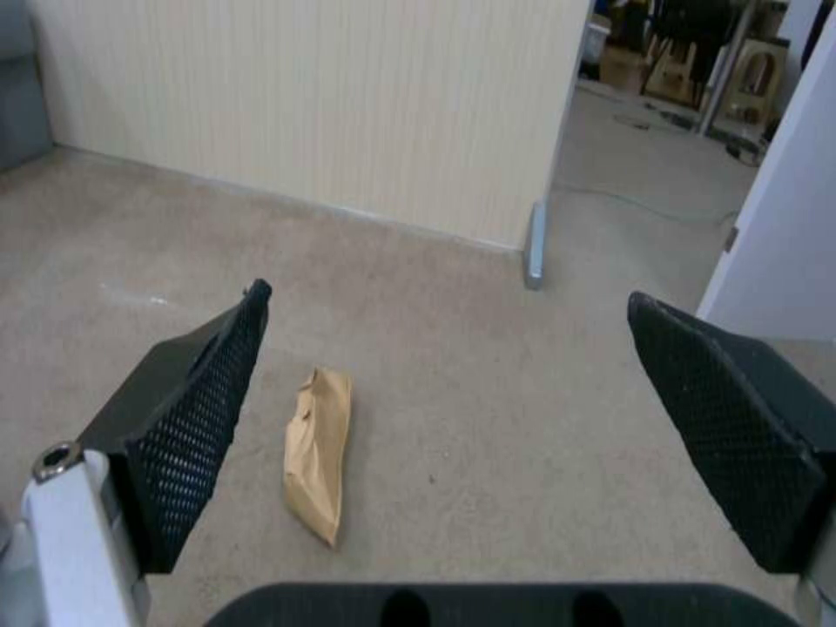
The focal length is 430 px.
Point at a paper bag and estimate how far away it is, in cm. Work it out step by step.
Pixel: (318, 448)
Endpoints: (283, 453), (344, 459)
Size in pixels = √((344 − 283)² + (459 − 453)²) = 61 px
Real size ≈ 7.6 cm
Distance = focal length × real size ÷ size in pixels = 430 × 7.6 ÷ 61 = 53.6 cm
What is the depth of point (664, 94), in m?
3.839
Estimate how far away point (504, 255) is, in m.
1.088
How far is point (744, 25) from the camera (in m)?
2.712
